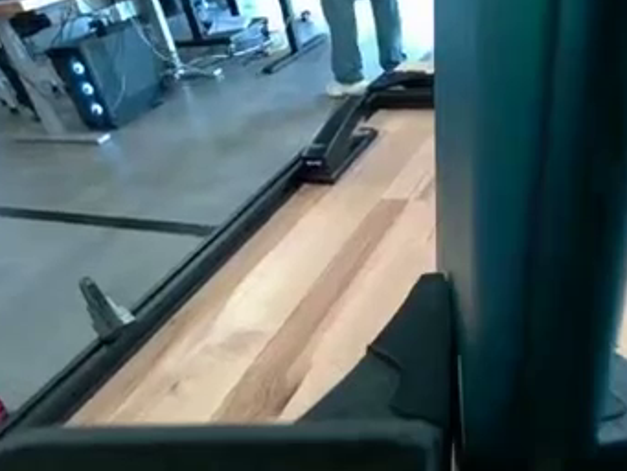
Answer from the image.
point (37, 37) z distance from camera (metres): 4.09
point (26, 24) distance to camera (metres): 4.06
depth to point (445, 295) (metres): 0.09
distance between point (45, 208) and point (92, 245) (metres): 0.65
